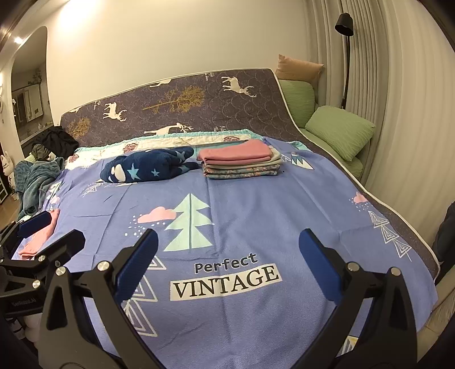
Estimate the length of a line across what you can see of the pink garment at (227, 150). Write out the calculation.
Actual size ≈ 21.2 cm
Opposite edges: (199, 152), (270, 149)
Size in pixels = sqrt((270 - 199)^2 + (152 - 149)^2) = 71 px
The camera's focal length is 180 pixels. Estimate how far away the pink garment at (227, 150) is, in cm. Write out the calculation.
Depth = focal length * actual size / size in pixels = 180 * 21.2 / 71 = 53.7 cm
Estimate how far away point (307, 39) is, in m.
1.121
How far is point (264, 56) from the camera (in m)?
1.208
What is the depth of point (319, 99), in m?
1.292
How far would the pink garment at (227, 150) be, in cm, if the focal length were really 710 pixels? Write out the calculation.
Depth = focal length * actual size / size in pixels = 710 * 21.2 / 71 = 212.0 cm
